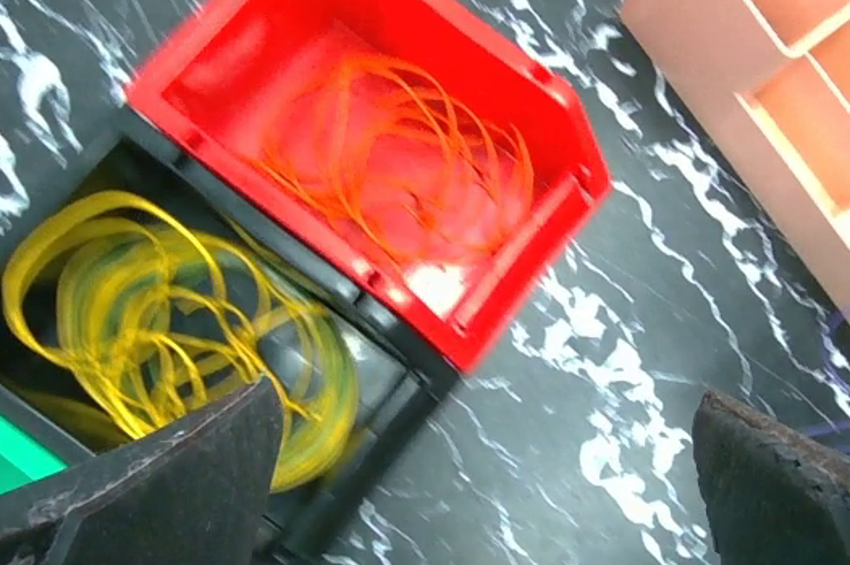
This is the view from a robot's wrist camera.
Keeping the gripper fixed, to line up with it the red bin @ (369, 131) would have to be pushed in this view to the right.
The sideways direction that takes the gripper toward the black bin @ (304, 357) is left.
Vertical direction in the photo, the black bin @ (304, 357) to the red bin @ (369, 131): up.
